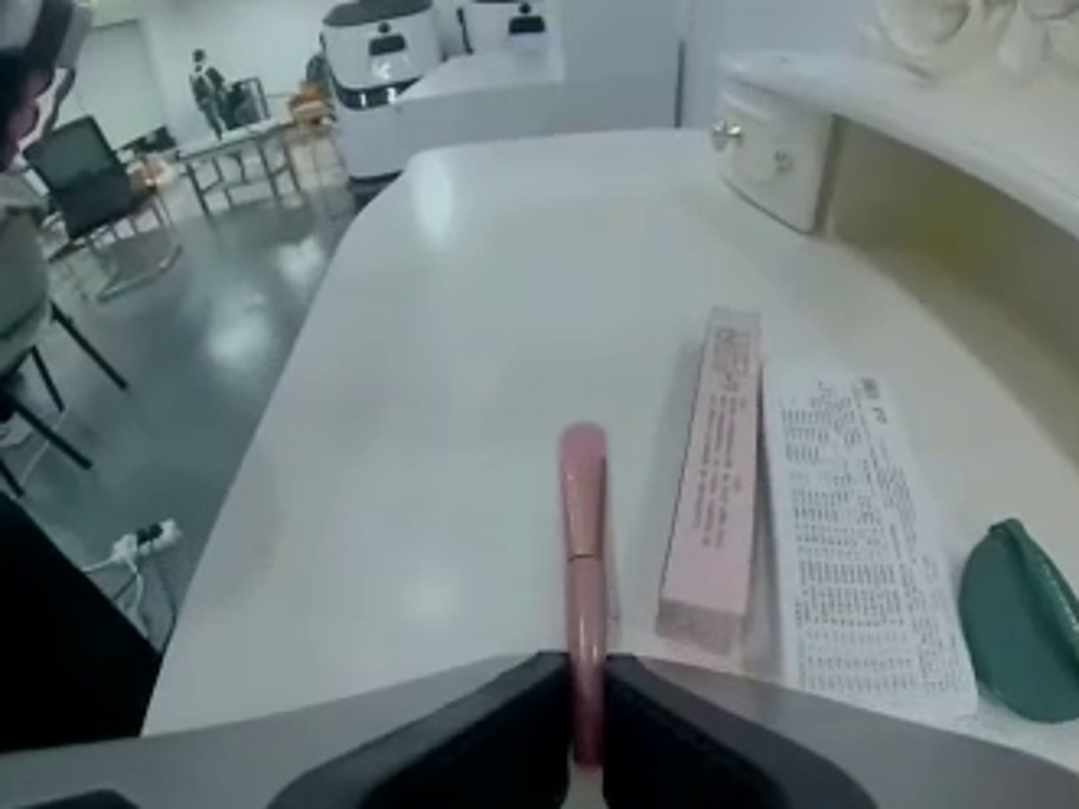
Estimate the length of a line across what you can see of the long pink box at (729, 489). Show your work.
True size ≈ 2.2 cm
Edges: (678, 482), (759, 494)
Size in pixels = √((759 − 678)² + (494 − 482)²) = 82 px
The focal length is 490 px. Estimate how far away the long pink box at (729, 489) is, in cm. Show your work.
Distance = focal length × true size / size in pixels = 490 × 2.2 / 82 = 13.1 cm
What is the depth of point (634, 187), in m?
0.36
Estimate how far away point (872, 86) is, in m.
0.24
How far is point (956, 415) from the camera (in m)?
0.17
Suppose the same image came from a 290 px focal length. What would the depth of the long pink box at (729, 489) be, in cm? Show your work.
Distance = focal length × true size / size in pixels = 290 × 2.2 / 82 = 7.8 cm
